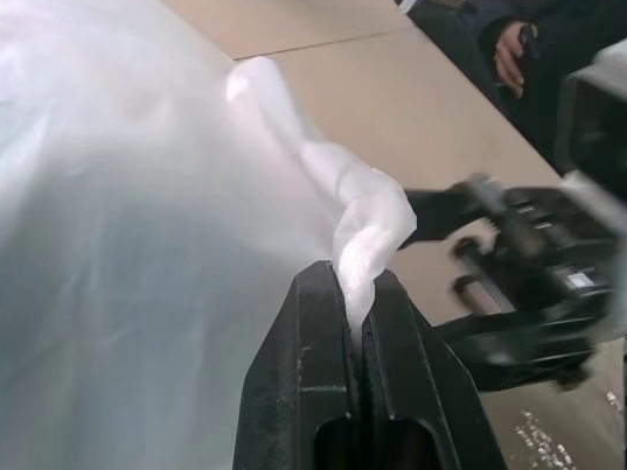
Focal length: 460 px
which of the surface at 580,217 and the surface at 385,309 does the camera see from farther away
surface at 580,217

which of the surface at 482,434 and the surface at 513,42 does the camera see from farther away
surface at 513,42

which of the surface at 355,344 and the surface at 573,99 does the camera see from farther away
surface at 573,99

I'd like to know the distance between the surface at 385,309 and the surface at 513,42. [metres] Round it. Number only.
0.95

Camera-to-surface at 500,268 range in metres? Round it. Number only.
0.17

Tell me the distance between the surface at 500,268 and the surface at 355,344. [metres] Round it. Number only.
0.12

